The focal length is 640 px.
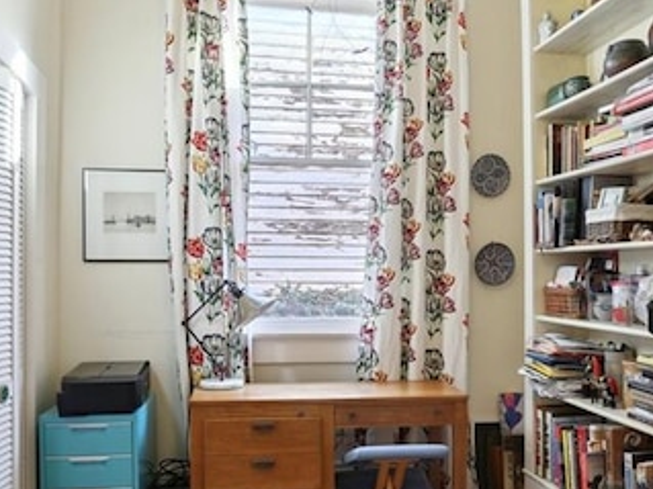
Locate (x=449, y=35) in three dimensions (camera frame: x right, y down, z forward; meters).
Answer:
(0.61, -1.02, 3.22)

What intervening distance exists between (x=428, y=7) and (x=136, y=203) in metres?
1.70

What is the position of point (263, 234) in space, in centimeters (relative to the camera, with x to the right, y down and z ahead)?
(-31, -4, 321)

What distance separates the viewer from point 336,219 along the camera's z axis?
10.7 ft

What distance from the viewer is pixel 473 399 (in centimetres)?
322

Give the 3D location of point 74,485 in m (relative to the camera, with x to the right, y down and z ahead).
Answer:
(-0.97, 0.94, 2.49)

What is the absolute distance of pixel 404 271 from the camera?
3.10 meters

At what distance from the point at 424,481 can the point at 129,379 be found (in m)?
1.32

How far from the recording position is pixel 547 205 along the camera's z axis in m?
2.79

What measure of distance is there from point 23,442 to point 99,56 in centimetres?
176

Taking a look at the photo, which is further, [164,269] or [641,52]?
[164,269]

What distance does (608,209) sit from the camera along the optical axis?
2387 millimetres

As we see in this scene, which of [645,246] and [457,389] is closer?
[645,246]

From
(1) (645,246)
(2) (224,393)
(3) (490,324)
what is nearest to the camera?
(1) (645,246)

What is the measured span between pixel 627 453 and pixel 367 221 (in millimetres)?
1576

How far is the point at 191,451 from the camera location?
2.57 metres

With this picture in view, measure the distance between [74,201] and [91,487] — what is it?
1.29 m

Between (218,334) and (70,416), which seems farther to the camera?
(218,334)

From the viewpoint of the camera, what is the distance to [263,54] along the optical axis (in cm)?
327

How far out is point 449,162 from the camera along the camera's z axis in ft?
10.4

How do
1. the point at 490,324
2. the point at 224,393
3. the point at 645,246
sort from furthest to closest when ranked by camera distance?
the point at 490,324 → the point at 224,393 → the point at 645,246

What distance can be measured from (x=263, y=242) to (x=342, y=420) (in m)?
1.00

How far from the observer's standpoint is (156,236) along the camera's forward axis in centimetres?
306
